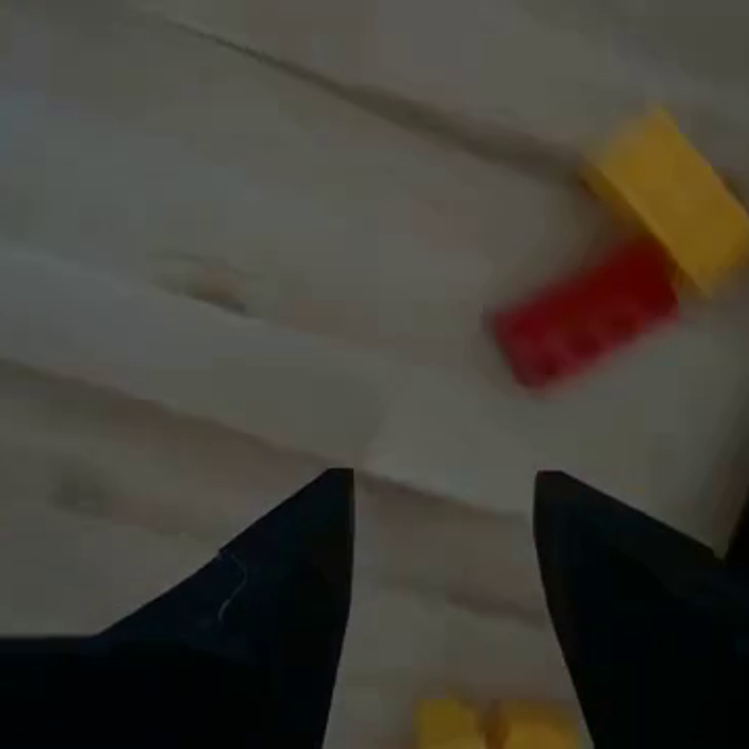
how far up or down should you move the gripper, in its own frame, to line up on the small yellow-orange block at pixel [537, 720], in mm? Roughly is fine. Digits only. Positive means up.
-181
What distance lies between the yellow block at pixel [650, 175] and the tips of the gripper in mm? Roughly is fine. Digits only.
184
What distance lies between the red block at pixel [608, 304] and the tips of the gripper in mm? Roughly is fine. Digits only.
163
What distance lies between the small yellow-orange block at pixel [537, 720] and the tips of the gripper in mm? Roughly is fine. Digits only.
223
